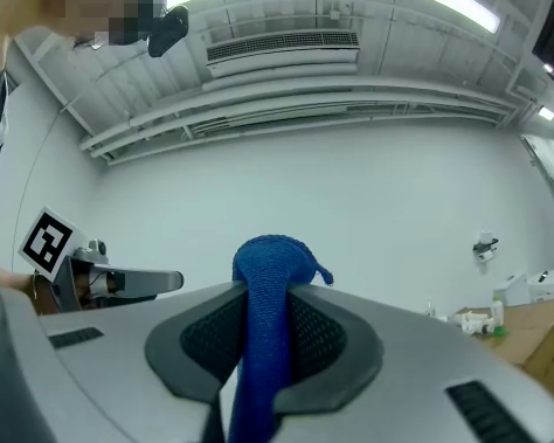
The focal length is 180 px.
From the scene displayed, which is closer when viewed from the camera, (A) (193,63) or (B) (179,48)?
(B) (179,48)

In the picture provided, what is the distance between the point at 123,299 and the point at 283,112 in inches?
72.87

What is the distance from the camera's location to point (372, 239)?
1210 millimetres

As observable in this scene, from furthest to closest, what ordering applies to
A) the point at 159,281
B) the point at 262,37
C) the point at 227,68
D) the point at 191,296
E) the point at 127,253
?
the point at 127,253, the point at 227,68, the point at 262,37, the point at 159,281, the point at 191,296

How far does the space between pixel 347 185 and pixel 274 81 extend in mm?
1083

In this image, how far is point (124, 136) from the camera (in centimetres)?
148.3

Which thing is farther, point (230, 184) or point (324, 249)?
point (230, 184)

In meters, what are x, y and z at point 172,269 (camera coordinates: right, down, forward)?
(-0.815, 0.397, 1.263)

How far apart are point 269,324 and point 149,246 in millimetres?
1689

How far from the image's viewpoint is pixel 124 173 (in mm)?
1745

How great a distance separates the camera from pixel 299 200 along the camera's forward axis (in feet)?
4.54

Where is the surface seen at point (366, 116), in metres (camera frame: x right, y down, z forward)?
(0.956, -1.075, 1.537)

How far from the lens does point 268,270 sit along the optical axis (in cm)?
10.1

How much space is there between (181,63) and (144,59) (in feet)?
1.27

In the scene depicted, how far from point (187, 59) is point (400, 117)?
227.9cm

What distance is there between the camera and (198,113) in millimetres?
1393

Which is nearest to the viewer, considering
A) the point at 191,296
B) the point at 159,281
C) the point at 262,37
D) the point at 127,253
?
the point at 191,296

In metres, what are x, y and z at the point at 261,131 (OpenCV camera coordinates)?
(-0.157, -0.901, 1.617)

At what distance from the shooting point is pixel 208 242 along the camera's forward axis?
131.9 centimetres

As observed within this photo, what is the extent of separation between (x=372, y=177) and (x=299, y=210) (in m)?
0.72

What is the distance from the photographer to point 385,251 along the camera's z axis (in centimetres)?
116.5

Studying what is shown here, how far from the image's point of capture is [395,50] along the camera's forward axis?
1085mm

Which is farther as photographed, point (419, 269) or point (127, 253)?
point (127, 253)
